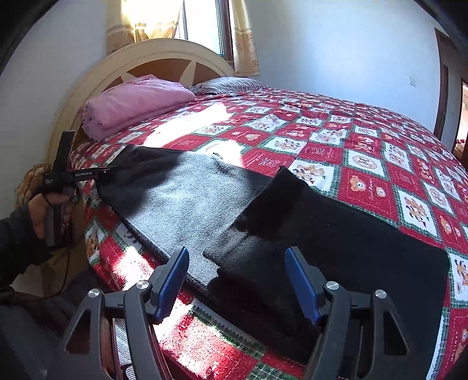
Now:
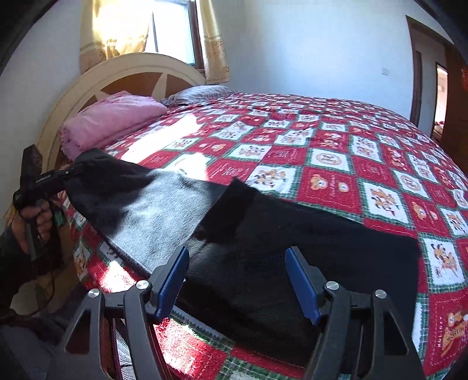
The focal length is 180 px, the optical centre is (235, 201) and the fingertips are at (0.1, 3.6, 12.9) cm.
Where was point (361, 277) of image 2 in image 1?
[393, 284]
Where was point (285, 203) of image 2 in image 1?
[330, 200]
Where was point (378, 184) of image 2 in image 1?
[411, 194]
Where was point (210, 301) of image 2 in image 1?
[249, 302]
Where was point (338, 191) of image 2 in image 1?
[376, 195]
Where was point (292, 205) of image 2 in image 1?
[337, 203]
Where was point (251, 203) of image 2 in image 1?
[299, 196]
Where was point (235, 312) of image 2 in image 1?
[274, 316]
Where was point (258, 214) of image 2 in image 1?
[305, 209]
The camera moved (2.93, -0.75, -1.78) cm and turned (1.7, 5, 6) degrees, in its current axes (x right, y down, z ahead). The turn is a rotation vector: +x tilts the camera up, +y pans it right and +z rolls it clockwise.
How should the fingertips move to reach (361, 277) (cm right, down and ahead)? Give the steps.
Same point in image 1: (393, 284)
Lens distortion: too large to triangulate
Depth ~ 11.6 cm
Right of the camera ~ 10.7 cm
Down from the camera ~ 6.5 cm
From the fingertips = (right, down, depth) - fingertips = (10.7, 6.5, 11.6) - (0.1, 3.6, 12.9) = (10.6, 2.9, -1.3) cm
Between the fingers? no
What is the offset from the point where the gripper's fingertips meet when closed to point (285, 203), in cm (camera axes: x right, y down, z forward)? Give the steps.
Same point in image 1: (330, 200)
Lens distortion: too large to triangulate
Depth ~ 19.8 cm
Right of the camera = (x - centre x) * depth / focal length = (285 - 235) * 19.8 / 180 = 5.5 cm
Down from the camera = (y - centre y) * depth / focal length = (203 - 201) * 19.8 / 180 = 0.2 cm
From the fingertips = (right, down, depth) - fingertips = (5.5, 0.2, 19.8) - (0.1, 3.6, 12.9) = (5.4, -3.4, 6.9) cm
Between the fingers? no
